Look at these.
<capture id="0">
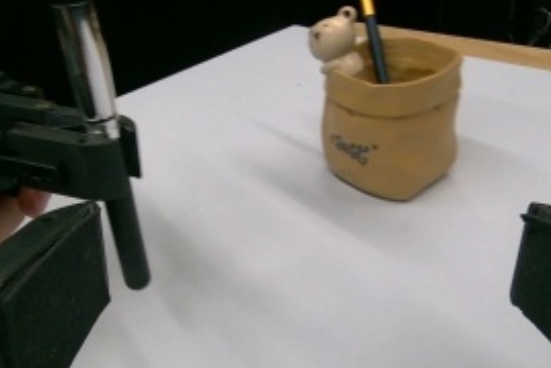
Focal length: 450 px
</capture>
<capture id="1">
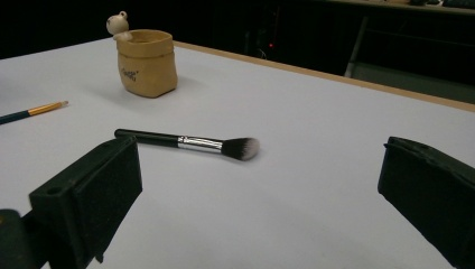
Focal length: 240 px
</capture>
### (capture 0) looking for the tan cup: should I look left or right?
right

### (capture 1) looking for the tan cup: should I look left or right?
left

